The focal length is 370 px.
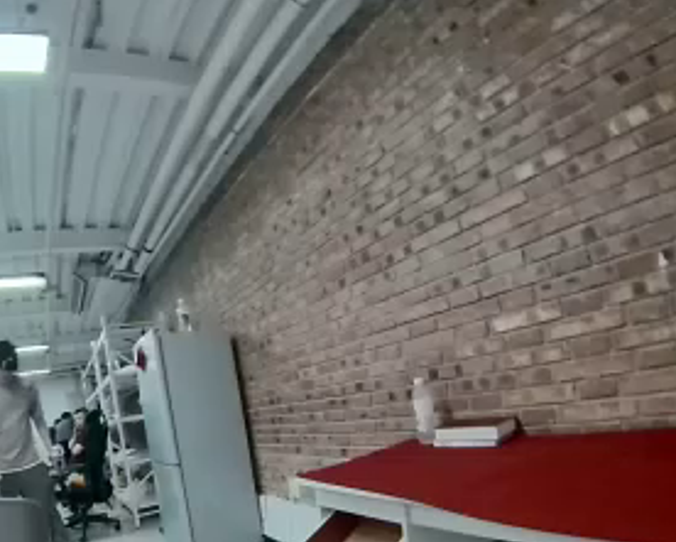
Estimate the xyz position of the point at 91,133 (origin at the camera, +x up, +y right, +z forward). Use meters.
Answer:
(1.025, -1.521, 2.150)

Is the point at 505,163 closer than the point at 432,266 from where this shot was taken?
Yes

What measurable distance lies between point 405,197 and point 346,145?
0.408 metres

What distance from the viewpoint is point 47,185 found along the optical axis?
233.0 centimetres

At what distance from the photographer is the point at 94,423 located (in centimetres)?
248.1

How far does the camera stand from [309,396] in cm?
184.7

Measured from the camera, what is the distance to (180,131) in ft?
6.585

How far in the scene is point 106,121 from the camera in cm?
212.3

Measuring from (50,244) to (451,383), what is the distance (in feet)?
10.762

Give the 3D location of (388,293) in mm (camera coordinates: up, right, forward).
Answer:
(-85, 201, 1562)

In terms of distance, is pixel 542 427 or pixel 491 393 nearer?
pixel 542 427

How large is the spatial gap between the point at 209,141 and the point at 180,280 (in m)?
1.440

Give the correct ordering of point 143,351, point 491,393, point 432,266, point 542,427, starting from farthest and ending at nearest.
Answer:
1. point 143,351
2. point 432,266
3. point 491,393
4. point 542,427

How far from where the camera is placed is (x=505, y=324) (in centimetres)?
122.1

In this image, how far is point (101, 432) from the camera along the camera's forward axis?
249.5cm

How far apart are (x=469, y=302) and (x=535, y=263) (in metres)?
0.252

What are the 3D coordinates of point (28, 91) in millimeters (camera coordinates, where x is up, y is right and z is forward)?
(1173, -1599, 1641)

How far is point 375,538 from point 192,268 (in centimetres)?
254.2

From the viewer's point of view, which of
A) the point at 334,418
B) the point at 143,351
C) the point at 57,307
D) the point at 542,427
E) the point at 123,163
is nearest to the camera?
the point at 542,427

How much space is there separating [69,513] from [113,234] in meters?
2.775

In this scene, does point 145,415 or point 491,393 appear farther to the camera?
point 145,415

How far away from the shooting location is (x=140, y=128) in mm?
2331

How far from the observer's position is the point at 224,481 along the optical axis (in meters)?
1.914
